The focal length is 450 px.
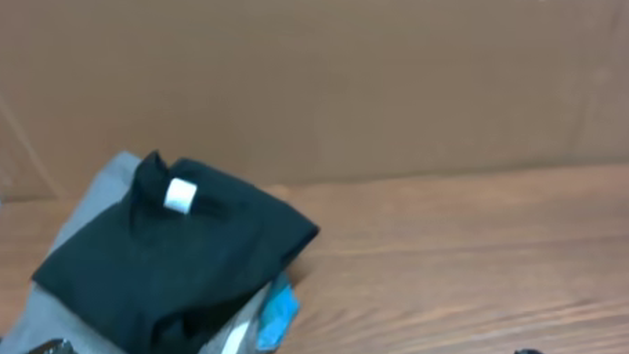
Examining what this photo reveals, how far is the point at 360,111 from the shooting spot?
0.640 metres

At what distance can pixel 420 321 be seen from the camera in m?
0.479

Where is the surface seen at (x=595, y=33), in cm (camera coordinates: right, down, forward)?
(35.5, -18.0, 59.3)

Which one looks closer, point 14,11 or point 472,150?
point 14,11

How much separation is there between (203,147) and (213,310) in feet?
1.103

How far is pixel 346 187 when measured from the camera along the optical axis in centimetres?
69.6

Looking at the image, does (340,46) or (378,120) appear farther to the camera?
(378,120)

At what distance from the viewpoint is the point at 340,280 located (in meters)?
0.536

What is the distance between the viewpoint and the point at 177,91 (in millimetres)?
612

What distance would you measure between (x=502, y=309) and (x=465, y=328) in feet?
0.170

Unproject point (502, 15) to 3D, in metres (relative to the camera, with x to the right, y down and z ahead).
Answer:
(0.230, -0.197, 0.574)

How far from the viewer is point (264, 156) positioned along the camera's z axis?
0.677m

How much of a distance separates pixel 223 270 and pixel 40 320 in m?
0.193

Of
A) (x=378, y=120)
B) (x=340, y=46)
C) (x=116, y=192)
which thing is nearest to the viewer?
(x=116, y=192)

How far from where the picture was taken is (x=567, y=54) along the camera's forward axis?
0.606m

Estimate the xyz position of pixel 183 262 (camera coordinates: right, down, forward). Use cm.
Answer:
(-11.5, 7.4, 38.5)

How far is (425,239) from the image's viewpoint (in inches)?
23.08

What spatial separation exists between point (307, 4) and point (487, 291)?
1.301 feet

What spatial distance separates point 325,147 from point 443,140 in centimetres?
17.3

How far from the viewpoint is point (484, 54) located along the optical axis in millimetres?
601

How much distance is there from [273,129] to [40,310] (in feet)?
1.211

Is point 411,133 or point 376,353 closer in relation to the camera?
point 376,353

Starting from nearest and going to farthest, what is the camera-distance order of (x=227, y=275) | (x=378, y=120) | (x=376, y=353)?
(x=227, y=275) → (x=376, y=353) → (x=378, y=120)
